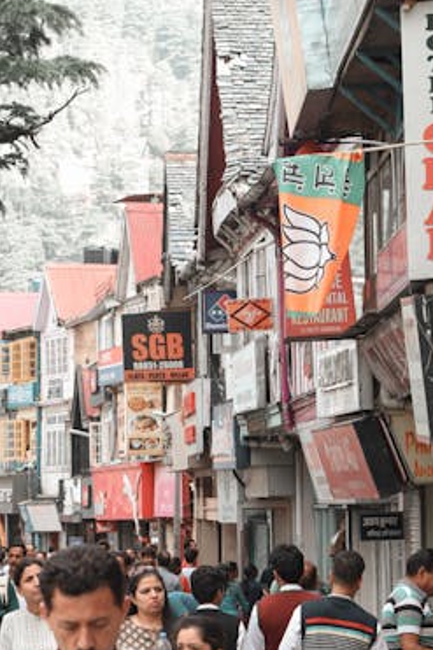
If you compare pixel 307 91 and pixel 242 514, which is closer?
pixel 307 91

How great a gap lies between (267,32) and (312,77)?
15.4m

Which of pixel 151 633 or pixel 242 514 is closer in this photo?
pixel 151 633

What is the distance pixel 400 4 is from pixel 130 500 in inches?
1674

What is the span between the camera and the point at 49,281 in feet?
261

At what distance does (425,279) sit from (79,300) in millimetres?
63639

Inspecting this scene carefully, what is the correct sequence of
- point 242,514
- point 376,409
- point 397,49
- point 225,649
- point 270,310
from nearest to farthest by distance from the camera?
point 225,649 < point 397,49 < point 376,409 < point 270,310 < point 242,514

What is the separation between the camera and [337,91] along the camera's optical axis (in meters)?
21.9

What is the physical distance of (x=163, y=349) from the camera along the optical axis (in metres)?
46.8

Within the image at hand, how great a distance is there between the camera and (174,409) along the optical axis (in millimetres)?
52199

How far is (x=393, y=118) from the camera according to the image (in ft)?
72.7

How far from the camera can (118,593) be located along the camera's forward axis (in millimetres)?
5236

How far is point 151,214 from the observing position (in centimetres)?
6374

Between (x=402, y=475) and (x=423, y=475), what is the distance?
157 cm

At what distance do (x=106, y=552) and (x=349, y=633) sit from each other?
5.90 metres

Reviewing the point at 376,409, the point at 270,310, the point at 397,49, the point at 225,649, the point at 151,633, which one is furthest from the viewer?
the point at 270,310

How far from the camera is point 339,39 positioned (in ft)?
66.5

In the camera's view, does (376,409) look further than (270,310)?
No

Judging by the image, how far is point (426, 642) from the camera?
11.8 metres

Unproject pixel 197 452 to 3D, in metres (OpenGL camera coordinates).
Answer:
(-0.41, -2.69, -43.38)

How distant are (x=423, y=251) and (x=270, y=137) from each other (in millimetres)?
15975

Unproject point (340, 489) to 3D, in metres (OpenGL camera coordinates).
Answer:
(1.55, -2.06, -25.89)

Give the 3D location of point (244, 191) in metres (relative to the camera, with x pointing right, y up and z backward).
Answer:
(0.45, 2.12, -32.80)
